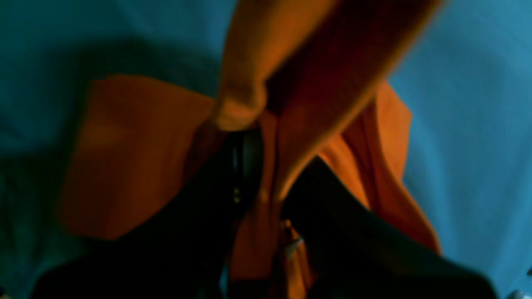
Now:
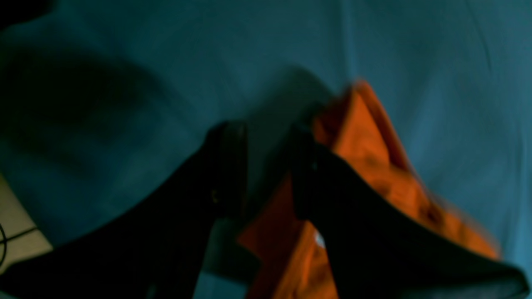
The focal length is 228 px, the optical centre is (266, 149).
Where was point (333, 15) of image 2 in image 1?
out of view
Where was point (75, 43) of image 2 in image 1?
out of view
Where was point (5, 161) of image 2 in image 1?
out of view
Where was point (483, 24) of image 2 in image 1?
out of view
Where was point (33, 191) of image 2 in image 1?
out of view
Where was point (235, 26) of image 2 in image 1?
out of view
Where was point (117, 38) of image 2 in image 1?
out of view
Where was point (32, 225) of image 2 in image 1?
out of view
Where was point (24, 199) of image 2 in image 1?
out of view
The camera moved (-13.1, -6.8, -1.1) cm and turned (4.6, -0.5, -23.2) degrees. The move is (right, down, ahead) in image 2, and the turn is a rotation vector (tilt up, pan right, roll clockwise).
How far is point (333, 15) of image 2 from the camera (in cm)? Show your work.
Same point in image 1: out of view, so can't triangulate
Estimated depth: about 20.3 cm
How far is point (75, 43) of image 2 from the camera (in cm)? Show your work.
Same point in image 1: out of view, so can't triangulate
Estimated depth: about 19.6 cm
